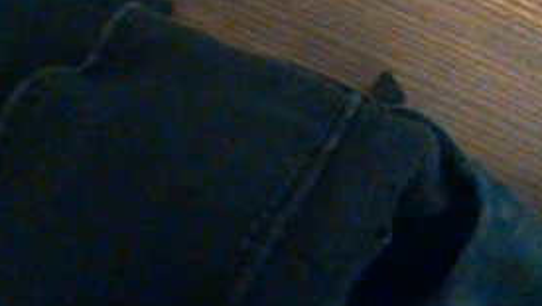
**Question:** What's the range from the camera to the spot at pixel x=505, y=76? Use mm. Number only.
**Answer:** 209

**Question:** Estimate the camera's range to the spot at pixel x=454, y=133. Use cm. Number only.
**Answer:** 20.8

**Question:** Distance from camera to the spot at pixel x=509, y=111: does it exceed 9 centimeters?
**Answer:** Yep.

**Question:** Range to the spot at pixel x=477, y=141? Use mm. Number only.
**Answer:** 207

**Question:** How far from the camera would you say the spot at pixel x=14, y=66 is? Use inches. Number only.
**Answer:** 8.1

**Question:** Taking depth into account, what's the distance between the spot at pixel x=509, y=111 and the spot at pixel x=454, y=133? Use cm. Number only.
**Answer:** 1.9

